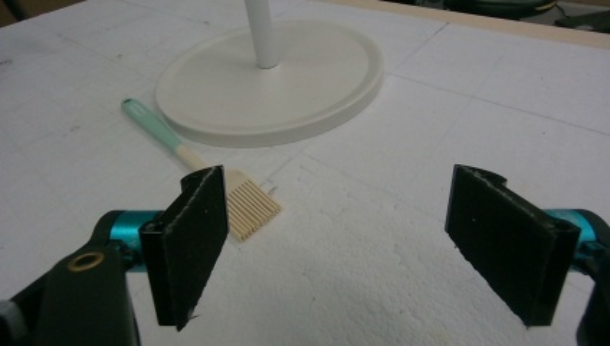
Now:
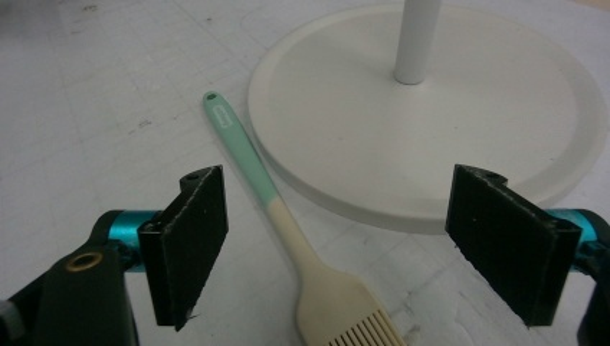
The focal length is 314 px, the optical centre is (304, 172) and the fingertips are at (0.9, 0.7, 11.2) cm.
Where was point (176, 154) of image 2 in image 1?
[104, 140]
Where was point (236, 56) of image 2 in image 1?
[145, 76]
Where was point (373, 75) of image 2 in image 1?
[244, 67]
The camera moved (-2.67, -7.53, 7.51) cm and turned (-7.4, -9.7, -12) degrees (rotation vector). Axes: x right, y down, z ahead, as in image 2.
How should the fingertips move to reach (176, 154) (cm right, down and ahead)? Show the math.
In image 1: (104, 140)
Lens distortion: small
Corrected for the turn = (104, 140) rotated by (7.4, 9.7, 12) degrees = (181, 69)
Disparity in y = 69 - 154 = -85 px
Pixels from centre = 69 - 172 = -103 px
Depth = (focal length · move down - pixels from centre · move ahead) / disparity = (314 · (-7.53) - (-103) · 7.51) / (-85) = (-2364.42 - (-773.53)) / (-85) = -1590.89 / (-85) = 18.7 cm
Right of the camera = (x - centre x) · depth / focal length = (176 - 304) · 18.7 / 314 = -7.6 cm
Down from the camera = (y - centre y) · depth / focal length = (154 - 172) · 18.7 / 314 = -1.1 cm
Offset = (right, down, depth) - fingertips = (-7.6, -1.1, 18.7) - (0.9, 0.7, 11.2) = (-8.5, -1.8, 7.5) cm
Between the fingers? no
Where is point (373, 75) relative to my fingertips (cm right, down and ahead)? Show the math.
In image 1: (244, 67)
Lens distortion: small
Corrected for the turn = (244, 67) rotated by (7.4, 9.7, 12) degrees = (324, 16)
Disparity in y = 16 - 75 = -59 px
Pixels from centre = 16 - 172 = -156 px
Depth = (focal length · move down - pixels from centre · move ahead) / disparity = (314 · (-7.53) - (-156) · 7.51) / (-59) = (-2364.42 - (-1171.56)) / (-59) = -1192.86 / (-59) = 20.2 cm
Right of the camera = (x - centre x) · depth / focal length = (373 - 304) · 20.2 / 314 = 4.4 cm
Down from the camera = (y - centre y) · depth / focal length = (75 - 172) · 20.2 / 314 = -6.2 cm
Offset = (right, down, depth) - fingertips = (4.4, -6.2, 20.2) - (0.9, 0.7, 11.2) = (3.5, -6.9, 9.0) cm
Between the fingers? no
